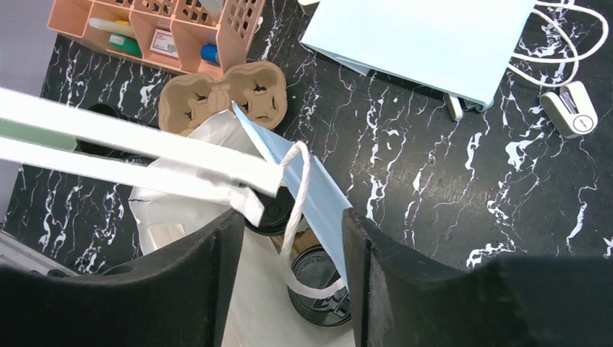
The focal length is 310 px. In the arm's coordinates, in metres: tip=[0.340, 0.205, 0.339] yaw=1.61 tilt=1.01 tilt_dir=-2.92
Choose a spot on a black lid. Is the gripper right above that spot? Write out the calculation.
Black lid: pixel (326, 312)
Going straight down, the gripper lands at: (362, 211)
Offset right in the image ≈ -0.029 m
Offset up in the image ≈ -0.109 m
Image right, in the arm's axes = (cos(yaw), sin(yaw)) = (cos(1.61), sin(1.61)) = (-0.039, 0.999)
Image up, in the arm's axes = (-sin(yaw), cos(yaw)) = (-0.999, -0.039)
Move = offset right × image right + offset up × image up = -0.029 × (-0.039, 0.999) + (-0.109) × (-0.999, -0.039) = (0.110, -0.025) m
Target = tip + move = (0.340, 0.205) + (0.110, -0.025) = (0.450, 0.180) m
Length of the move = √(0.110² + (-0.025)²) = 0.113 m
Lined up (within 0.02 m)? 0.113 ≥ 0.02, so no
